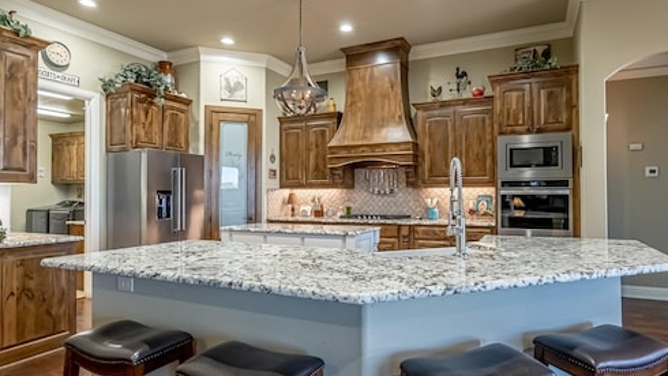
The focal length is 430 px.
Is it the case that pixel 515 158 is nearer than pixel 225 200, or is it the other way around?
pixel 515 158

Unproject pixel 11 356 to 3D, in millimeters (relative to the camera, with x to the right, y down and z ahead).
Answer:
(-2280, 1193, 3194)

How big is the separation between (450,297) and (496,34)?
14.2 ft

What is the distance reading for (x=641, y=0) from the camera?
365 cm

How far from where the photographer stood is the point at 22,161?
3430 millimetres

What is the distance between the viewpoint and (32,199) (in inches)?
286

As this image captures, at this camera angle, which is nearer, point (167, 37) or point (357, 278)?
point (357, 278)

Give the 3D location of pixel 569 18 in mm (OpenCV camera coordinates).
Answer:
(2528, -1822, 4552)

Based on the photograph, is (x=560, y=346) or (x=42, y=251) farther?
(x=42, y=251)

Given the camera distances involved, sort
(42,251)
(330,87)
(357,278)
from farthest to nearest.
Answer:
(330,87) → (42,251) → (357,278)

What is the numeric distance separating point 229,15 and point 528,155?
343cm

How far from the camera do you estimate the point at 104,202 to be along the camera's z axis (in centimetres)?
504

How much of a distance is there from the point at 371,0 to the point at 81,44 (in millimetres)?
3192

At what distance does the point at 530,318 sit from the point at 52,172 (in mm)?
7930

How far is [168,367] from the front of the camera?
6.98 feet

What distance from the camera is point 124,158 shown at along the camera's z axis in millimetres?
4901

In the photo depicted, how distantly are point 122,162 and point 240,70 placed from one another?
6.45ft

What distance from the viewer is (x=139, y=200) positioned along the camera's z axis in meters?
4.77

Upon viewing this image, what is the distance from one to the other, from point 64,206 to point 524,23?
7.24m

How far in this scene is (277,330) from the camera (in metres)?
1.80

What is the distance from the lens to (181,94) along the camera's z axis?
223 inches

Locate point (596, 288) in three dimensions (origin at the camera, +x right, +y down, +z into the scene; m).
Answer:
(1.25, 0.48, 2.02)

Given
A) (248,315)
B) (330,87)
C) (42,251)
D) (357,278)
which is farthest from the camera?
(330,87)
